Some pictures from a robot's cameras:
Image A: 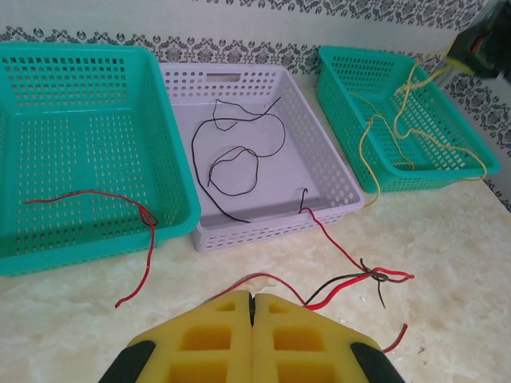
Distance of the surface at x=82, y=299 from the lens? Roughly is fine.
37 centimetres from the camera.
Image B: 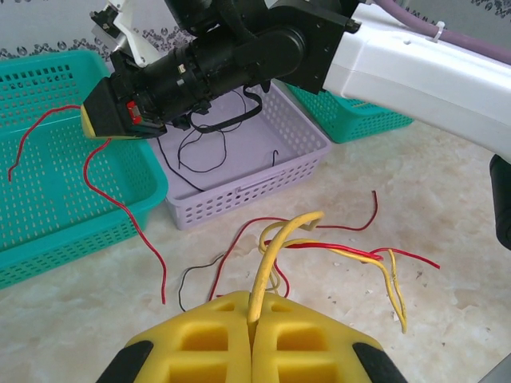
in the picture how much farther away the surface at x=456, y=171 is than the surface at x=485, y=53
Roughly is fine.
Depth difference is 37 centimetres.
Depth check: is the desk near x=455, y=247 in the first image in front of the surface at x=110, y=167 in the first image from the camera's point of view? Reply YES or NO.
NO
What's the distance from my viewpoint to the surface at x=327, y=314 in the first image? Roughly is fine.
It's roughly 44 centimetres from the lens.
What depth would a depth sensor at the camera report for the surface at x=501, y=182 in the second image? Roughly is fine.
Approximately 28 centimetres.
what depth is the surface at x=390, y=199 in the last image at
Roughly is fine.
The camera is 52 centimetres from the surface at x=390, y=199 in the last image.
